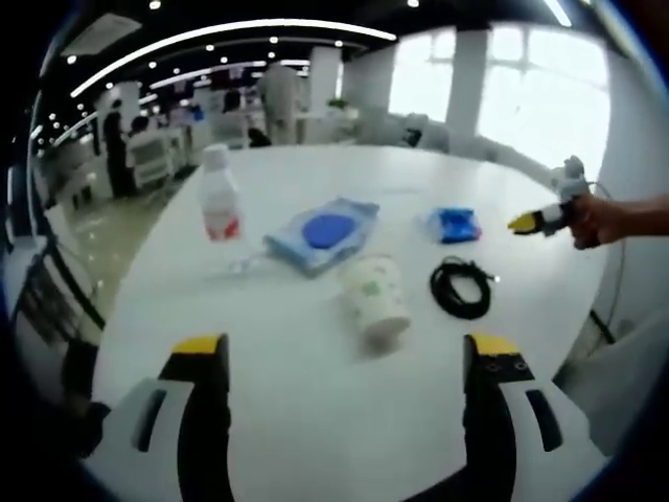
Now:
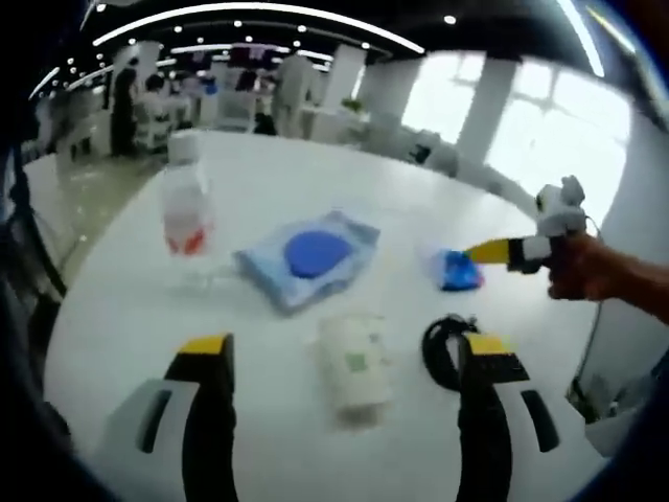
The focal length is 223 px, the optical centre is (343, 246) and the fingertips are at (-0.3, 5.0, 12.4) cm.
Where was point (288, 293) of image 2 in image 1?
[310, 261]
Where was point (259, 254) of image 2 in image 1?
[283, 237]
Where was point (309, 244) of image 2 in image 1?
[322, 224]
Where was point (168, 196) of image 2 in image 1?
[205, 196]
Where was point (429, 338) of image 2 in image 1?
[434, 280]
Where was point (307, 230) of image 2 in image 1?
[319, 215]
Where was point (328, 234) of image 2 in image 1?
[338, 216]
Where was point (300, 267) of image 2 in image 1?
[317, 241]
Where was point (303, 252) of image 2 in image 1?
[318, 231]
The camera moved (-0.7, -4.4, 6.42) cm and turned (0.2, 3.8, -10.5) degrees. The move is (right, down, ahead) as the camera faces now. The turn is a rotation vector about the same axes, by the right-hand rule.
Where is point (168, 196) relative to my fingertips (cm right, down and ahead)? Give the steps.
Match in image 1: (205, 196)
Lens distortion: too large to triangulate
Depth by eye ≈ 14.5 cm
Right of the camera ≈ -15.1 cm
Down from the camera ≈ -4.3 cm
Offset = (right, down, depth) - fingertips = (-15.1, -4.3, 14.5) - (-0.3, 5.0, 12.4) = (-14.8, -9.3, 2.1) cm
Would closing now pinch that exact spot? no
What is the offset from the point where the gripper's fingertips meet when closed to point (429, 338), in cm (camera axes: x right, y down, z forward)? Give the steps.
Match in image 1: (434, 280)
Lens distortion: too large to triangulate
Depth by eye ≈ 25.3 cm
Right of the camera ≈ 11.0 cm
Down from the camera ≈ 11.8 cm
Offset = (right, down, depth) - fingertips = (11.0, 11.8, 25.3) - (-0.3, 5.0, 12.4) = (11.3, 6.8, 12.9) cm
Would closing now pinch that exact spot? no
